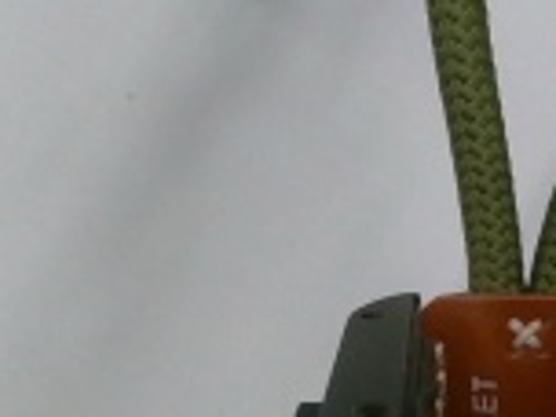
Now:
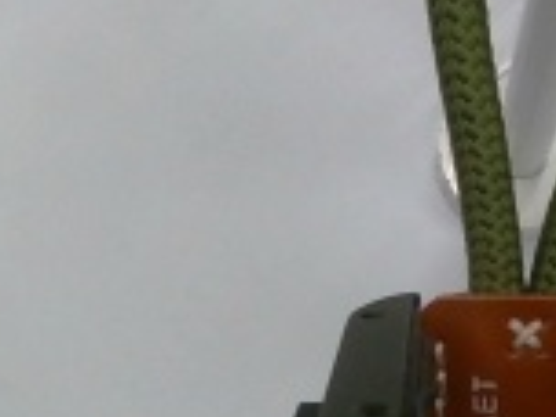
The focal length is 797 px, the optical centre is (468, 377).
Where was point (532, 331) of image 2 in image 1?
moved
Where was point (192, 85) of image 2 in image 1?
out of view
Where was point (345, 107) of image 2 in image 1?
out of view
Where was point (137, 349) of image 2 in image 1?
out of view
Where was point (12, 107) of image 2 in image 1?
out of view
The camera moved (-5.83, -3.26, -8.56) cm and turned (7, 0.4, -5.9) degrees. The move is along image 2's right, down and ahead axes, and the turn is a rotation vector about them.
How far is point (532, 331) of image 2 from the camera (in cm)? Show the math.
In image 1: it moved, so can't triangulate
Depth ~ 9.8 cm
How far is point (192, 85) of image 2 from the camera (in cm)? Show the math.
In image 1: out of view, so can't triangulate
Depth ~ 29.4 cm
